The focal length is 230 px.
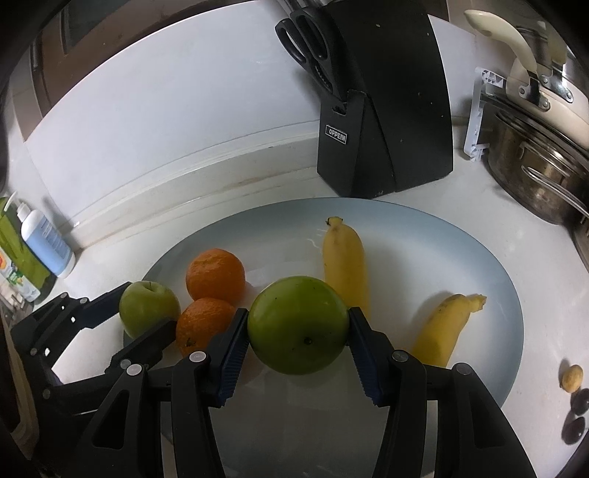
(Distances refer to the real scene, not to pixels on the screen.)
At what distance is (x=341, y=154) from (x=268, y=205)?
0.090 meters

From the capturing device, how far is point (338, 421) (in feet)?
0.341

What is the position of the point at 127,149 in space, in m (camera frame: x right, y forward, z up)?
(-0.229, 0.218, 0.141)

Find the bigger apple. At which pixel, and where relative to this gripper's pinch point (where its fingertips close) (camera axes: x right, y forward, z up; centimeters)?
(298,324), offset (-0.1, -3.5, 0.6)

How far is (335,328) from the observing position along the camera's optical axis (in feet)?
0.319

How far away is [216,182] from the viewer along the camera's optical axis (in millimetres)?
282

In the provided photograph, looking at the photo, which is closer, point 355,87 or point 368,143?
point 355,87

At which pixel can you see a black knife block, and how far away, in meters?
(383, 110), 0.158 meters

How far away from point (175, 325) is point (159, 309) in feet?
0.051

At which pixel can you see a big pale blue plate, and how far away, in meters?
(479, 257), 0.140 meters

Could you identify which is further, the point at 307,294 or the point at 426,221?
the point at 426,221

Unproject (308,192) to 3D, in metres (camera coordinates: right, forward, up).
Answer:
(0.013, 0.261, 0.073)

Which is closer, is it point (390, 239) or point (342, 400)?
point (342, 400)

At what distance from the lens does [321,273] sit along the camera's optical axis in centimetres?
17.6

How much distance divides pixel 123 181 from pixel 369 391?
369 millimetres

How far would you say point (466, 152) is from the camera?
0.882 ft

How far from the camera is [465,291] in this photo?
140mm

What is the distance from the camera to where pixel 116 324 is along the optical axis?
0.172 metres

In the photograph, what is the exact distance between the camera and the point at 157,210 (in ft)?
0.930

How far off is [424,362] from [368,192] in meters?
0.177
